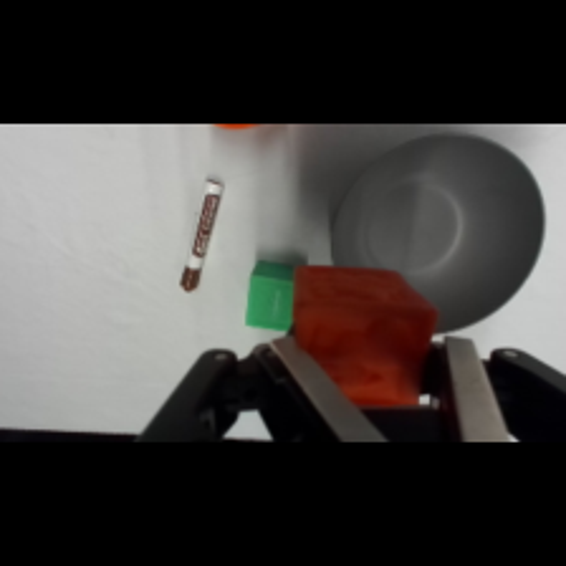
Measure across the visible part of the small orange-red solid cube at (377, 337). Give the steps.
Physical size ≈ 4.9 cm
Edge pixels: (296, 337), (430, 337)
Size in pixels = 430 − 296 = 134 px
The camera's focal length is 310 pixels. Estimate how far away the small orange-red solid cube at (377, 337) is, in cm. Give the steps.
Distance from the camera = focal length × physical size / size in pixels = 310 × 4.9 / 134 = 11.3 cm
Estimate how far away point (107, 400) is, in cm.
41.9
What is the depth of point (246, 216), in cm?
32.4
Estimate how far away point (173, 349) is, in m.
0.386
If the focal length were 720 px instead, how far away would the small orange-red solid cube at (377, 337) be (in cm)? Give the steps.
Distance from the camera = focal length × physical size / size in pixels = 720 × 4.9 / 134 = 26.3 cm
